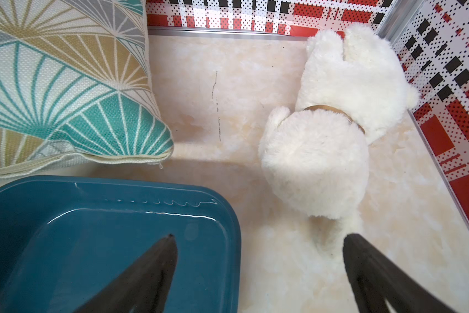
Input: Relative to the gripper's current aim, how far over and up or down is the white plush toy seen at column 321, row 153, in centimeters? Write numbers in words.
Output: right by six centimetres; up by zero centimetres
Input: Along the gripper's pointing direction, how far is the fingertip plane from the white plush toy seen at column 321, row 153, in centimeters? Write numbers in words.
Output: nine centimetres
